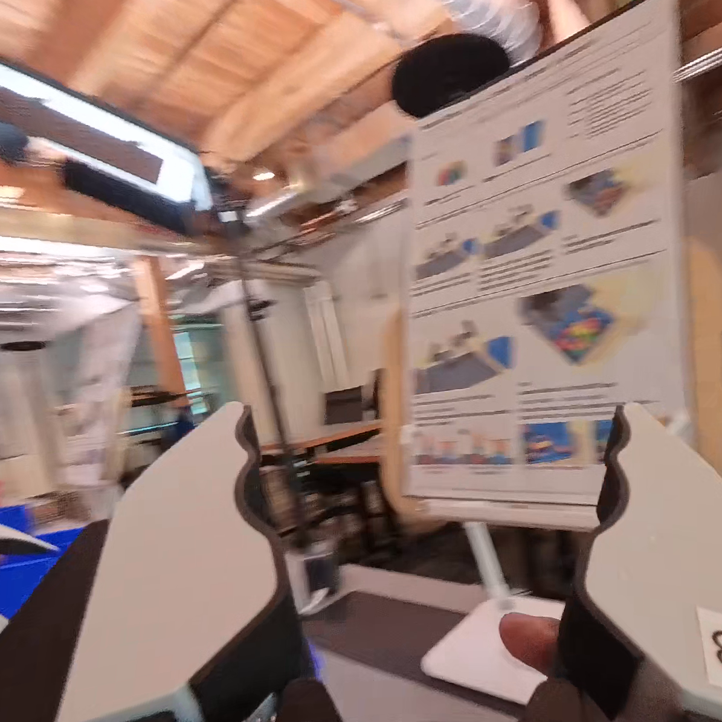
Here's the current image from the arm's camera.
Any idea how far the blue bin @ (9, 581) is from the instruction sheet @ (542, 276) in centimetres? Roughly is fine.
Answer: 86 centimetres
How much distance separates the camera from the blue bin @ (9, 581) in centimetres? Roughly is fine.
Answer: 77 centimetres
What's the depth of the surface at (444, 605) in this frame in centimetres? Roughly is fine.
Answer: 57 centimetres
Which has the larger depth value, the surface at (187, 675) or the instruction sheet @ (542, 276)?
Answer: The instruction sheet @ (542, 276)
Quick one: depth of the surface at (453, 678) in centimetres? Roughly is fine.
Answer: 41 centimetres
How far off is the surface at (444, 605) from the surface at (669, 663) in centimetres? Roughly is fine.
Answer: 59 centimetres
